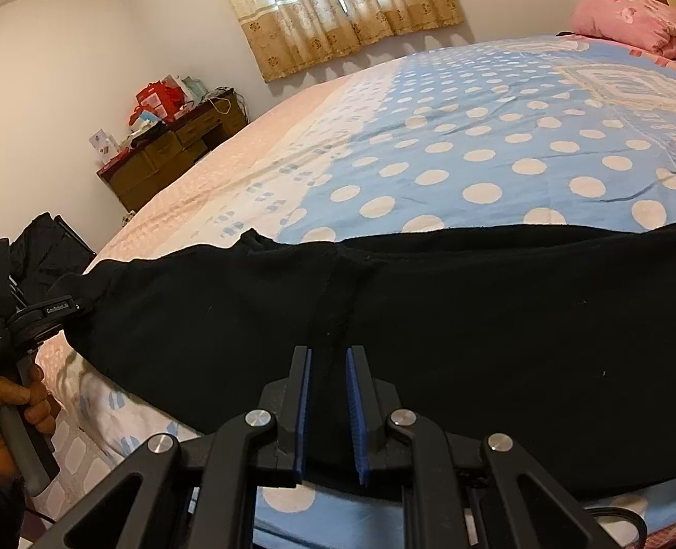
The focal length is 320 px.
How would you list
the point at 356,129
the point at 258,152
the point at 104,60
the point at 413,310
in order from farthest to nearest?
the point at 104,60 → the point at 258,152 → the point at 356,129 → the point at 413,310

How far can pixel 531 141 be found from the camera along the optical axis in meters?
0.252

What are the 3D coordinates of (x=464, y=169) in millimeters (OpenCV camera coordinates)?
(112, -92, 256)

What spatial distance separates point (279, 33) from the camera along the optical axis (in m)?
1.802

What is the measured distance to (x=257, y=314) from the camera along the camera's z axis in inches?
8.03

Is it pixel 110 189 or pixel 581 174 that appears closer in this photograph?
pixel 581 174

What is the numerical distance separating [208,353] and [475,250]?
18.0 cm

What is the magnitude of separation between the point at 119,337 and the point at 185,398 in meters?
0.122

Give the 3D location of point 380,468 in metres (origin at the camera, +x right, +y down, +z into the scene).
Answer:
(0.010, 0.045, 0.063)

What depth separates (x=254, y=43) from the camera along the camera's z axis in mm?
1882

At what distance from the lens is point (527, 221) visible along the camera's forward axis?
0.184 m

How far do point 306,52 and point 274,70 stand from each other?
30.4cm

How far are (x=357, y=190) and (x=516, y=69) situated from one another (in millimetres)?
524

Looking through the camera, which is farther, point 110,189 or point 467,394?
point 110,189

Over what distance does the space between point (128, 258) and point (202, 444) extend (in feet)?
1.483

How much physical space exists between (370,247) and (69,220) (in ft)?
7.358

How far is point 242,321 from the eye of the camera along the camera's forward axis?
8.07 inches

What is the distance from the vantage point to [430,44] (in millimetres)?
1682

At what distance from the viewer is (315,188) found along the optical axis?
1.118ft

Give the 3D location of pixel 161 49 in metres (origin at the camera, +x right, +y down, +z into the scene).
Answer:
(-1.572, -2.043, 2.018)

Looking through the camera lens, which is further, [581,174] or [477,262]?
[581,174]

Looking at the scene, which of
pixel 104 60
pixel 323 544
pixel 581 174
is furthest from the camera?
pixel 104 60

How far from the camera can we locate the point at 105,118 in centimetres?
170.0
